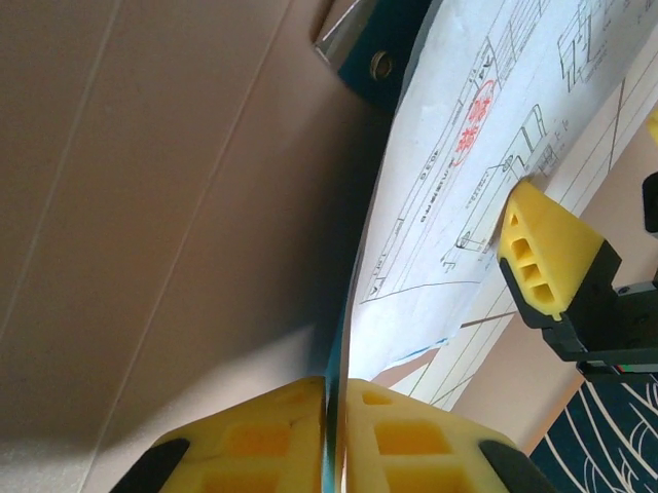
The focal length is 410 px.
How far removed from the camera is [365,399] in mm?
79

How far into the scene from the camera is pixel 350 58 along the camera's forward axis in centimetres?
7.4

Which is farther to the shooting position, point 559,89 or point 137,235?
point 559,89

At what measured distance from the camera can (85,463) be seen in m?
0.08

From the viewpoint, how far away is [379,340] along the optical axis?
15.7 centimetres

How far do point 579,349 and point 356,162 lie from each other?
16.4cm

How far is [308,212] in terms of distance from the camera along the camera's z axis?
3.51 inches

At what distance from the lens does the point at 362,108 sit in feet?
0.28

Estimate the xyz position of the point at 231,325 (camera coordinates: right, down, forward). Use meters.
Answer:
(-0.021, 0.017, 0.090)

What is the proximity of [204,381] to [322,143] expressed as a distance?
0.196ft

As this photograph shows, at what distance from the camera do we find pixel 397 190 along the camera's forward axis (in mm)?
100

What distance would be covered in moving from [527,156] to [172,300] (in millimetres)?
173

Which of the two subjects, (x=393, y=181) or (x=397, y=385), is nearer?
(x=393, y=181)

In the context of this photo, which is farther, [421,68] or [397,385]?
[397,385]

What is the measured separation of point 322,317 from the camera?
12.1cm

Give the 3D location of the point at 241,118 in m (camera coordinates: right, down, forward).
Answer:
(-0.013, -0.020, 0.063)

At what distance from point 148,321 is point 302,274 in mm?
39

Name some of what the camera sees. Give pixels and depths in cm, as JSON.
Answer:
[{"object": "white drawing sheets", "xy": [483, 144], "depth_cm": 13.4}, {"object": "folder card", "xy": [432, 195], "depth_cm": 12.2}, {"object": "teal-blue sheet", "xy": [336, 371], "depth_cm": 8.7}, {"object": "clip", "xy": [344, 31], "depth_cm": 7.0}]
